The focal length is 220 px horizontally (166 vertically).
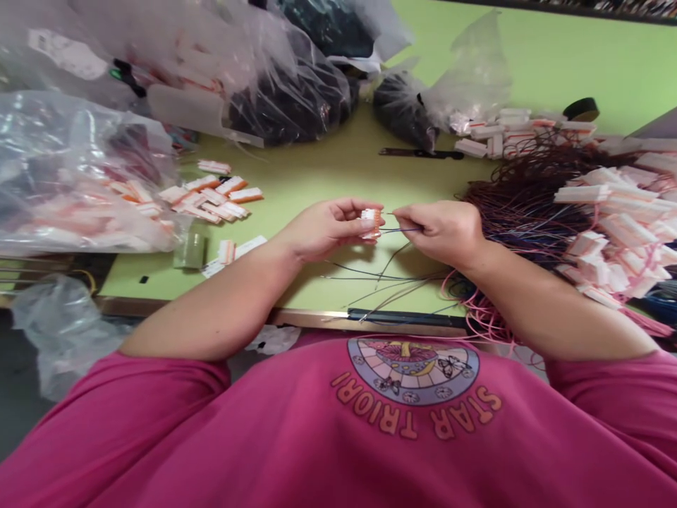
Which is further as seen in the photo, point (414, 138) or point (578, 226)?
point (414, 138)

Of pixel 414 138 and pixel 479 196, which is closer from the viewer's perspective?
pixel 479 196

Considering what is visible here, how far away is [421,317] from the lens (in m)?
0.291

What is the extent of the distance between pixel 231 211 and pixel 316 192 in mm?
129

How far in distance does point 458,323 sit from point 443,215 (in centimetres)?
21.4

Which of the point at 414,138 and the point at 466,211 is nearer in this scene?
the point at 466,211

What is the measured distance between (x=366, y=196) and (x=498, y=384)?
1.130 feet

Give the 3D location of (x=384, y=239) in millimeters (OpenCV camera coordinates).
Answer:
(78, -32, 358)

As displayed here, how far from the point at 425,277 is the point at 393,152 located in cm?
29.1

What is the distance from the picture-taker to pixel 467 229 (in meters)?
0.187

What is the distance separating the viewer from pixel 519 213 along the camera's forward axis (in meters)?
0.249

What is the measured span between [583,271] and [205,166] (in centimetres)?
53.3

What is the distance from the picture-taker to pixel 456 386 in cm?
17.6

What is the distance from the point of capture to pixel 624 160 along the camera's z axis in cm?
26.2

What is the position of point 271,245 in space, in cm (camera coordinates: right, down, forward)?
(-6.8, -1.1, 24.6)

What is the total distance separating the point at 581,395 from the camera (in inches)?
6.66

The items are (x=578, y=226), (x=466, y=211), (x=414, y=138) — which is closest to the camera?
(x=466, y=211)

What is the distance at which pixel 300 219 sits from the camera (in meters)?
0.247

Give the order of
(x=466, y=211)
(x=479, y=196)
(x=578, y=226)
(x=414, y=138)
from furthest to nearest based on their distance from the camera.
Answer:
(x=414, y=138)
(x=479, y=196)
(x=578, y=226)
(x=466, y=211)

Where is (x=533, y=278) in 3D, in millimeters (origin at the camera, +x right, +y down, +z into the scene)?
(200, 33, 197)

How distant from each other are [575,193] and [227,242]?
1.388 feet

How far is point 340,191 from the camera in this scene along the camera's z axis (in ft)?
1.191

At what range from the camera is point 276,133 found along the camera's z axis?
37.4 centimetres
